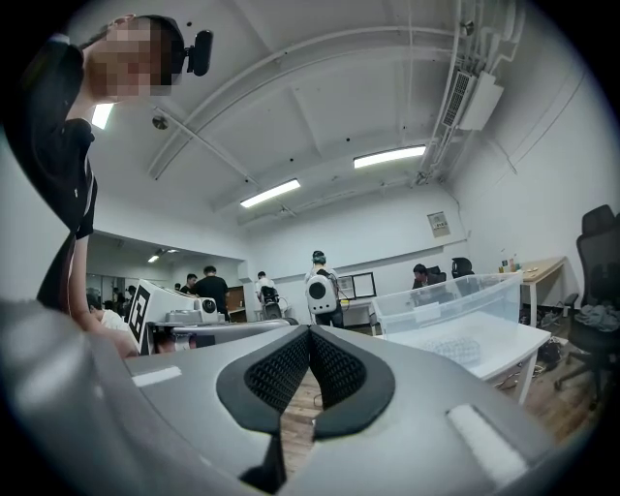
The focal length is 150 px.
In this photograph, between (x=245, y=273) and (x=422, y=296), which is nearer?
(x=422, y=296)

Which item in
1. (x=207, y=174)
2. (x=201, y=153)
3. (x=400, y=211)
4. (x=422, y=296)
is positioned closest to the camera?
(x=422, y=296)

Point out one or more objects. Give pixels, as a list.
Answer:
- basket (455,295)

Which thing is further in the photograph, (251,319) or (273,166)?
(251,319)

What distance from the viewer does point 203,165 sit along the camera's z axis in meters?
2.09

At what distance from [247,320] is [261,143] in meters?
4.30

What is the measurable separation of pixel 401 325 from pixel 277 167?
3.03 meters

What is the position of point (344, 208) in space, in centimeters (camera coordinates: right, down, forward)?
(86.6, -101.3, 345.4)

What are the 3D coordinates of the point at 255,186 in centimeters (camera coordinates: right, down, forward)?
(-112.2, -132.6, 280.3)

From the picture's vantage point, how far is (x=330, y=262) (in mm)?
3414

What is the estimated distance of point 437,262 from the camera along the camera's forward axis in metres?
2.61

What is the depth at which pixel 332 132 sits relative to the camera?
198.9 centimetres

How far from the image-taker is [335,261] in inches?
132.96

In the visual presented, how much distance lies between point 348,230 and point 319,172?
147.2 centimetres

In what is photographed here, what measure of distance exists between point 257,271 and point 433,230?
463.3 cm

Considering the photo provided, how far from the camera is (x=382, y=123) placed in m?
1.81

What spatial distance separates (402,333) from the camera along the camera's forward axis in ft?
1.22

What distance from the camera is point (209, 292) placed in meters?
2.11
